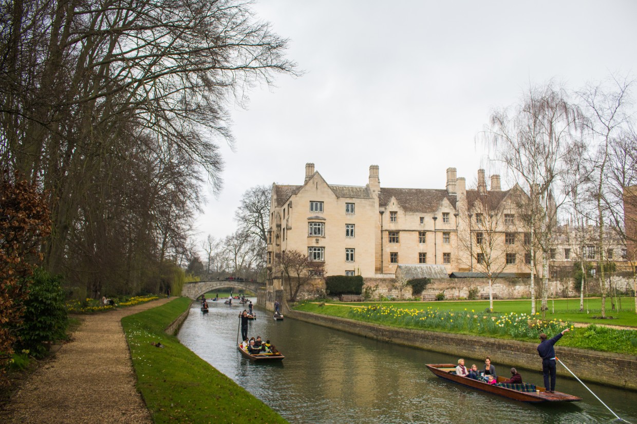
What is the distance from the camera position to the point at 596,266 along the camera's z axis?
134 feet

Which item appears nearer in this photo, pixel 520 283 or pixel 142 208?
pixel 142 208

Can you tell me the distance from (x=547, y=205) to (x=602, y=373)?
1199cm

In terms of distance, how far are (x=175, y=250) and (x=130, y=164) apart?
13032 mm

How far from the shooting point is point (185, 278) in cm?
6506

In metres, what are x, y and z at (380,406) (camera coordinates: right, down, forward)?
(1.66, 5.18, 12.92)

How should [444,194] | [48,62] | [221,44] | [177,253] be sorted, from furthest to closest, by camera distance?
[444,194] → [177,253] → [221,44] → [48,62]

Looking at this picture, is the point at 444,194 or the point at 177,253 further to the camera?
the point at 444,194

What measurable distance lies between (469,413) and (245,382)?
689 cm

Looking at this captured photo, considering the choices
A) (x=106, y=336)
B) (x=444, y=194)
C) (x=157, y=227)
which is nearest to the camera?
(x=106, y=336)

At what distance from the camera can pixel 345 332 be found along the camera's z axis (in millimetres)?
29172

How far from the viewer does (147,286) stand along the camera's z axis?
169 feet

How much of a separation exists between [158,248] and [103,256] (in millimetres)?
12434

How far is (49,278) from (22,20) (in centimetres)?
664

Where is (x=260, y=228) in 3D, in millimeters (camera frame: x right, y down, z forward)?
(-7248, 2075, 60344)

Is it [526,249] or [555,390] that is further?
[526,249]

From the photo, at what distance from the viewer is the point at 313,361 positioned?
63.5 feet

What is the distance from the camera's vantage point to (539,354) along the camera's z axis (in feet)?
45.0

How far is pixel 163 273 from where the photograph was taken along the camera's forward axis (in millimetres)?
48594

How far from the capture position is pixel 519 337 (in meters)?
18.5

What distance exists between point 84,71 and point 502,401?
14.5 m

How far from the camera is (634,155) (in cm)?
1884

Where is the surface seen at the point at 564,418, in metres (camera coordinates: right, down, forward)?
(6.15, 5.17, 12.15)
